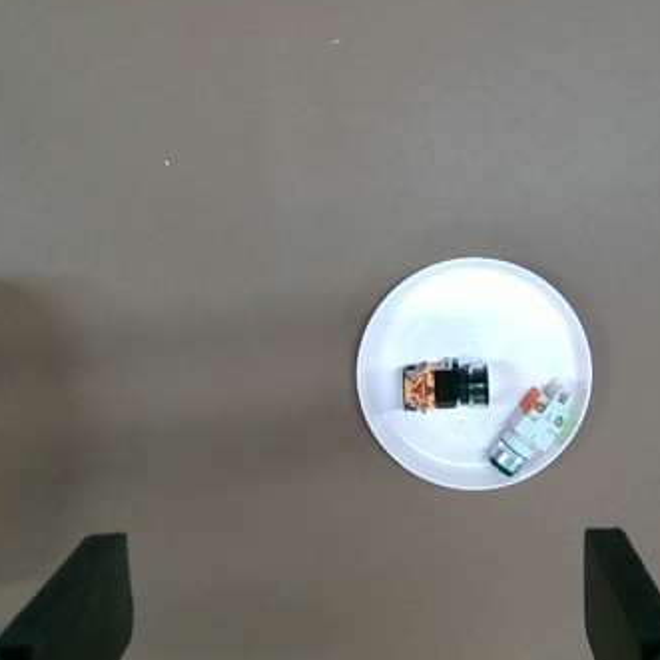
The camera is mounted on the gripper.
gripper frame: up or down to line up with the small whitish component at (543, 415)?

down

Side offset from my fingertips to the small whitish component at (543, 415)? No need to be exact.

5 in to the right

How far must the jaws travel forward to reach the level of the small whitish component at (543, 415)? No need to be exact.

roughly 16 in

